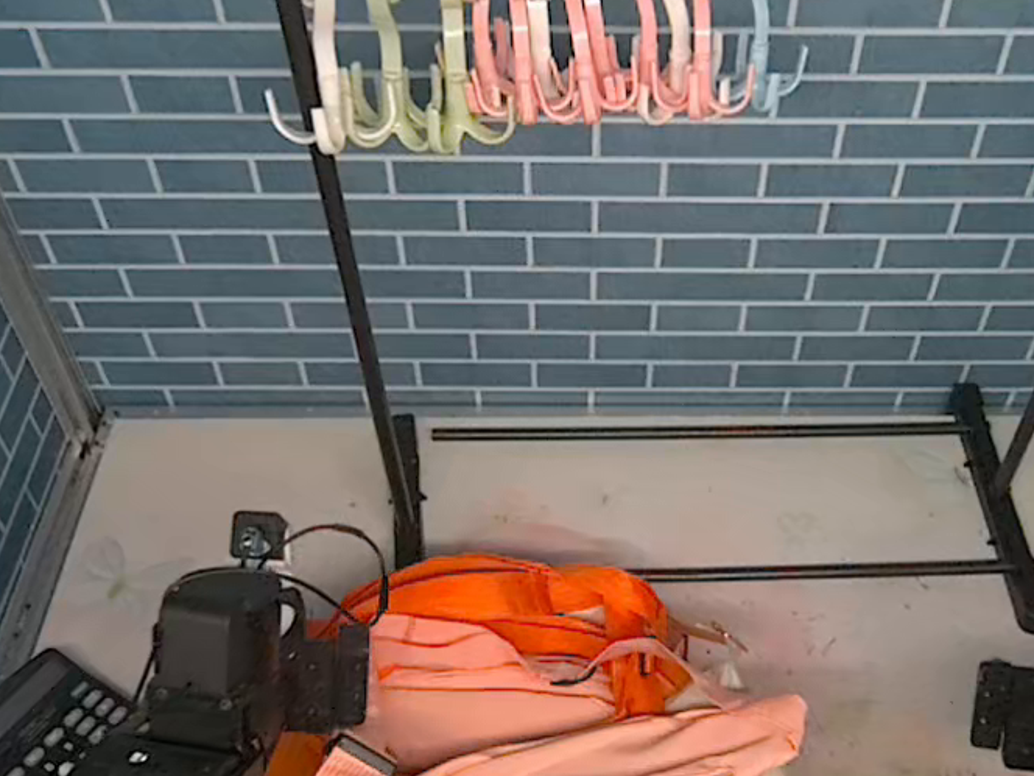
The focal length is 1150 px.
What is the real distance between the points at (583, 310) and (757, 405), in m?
0.238
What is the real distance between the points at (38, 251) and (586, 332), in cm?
53.9
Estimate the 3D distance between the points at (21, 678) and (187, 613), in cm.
45.8
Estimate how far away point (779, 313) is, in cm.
117.3
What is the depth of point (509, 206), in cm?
107.1
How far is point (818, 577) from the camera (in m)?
1.097
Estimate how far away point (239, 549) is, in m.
0.721
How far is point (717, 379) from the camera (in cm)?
124.0
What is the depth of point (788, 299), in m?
1.158
